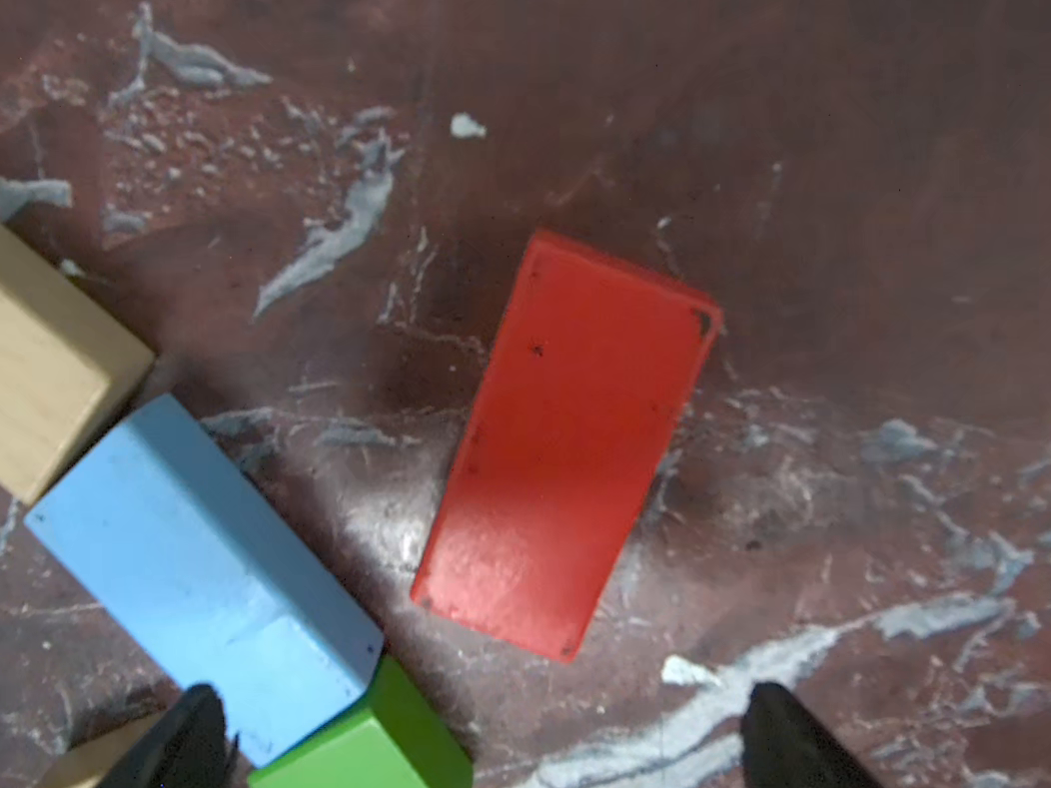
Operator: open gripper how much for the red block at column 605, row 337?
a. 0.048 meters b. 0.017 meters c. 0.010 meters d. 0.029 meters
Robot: d
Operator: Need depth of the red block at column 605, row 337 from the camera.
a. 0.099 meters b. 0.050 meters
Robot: a
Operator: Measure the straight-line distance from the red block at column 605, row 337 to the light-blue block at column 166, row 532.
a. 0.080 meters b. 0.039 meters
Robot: a
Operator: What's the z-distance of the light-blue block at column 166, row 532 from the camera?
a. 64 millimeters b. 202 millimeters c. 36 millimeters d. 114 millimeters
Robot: d
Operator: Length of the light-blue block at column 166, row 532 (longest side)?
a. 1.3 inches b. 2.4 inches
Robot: b
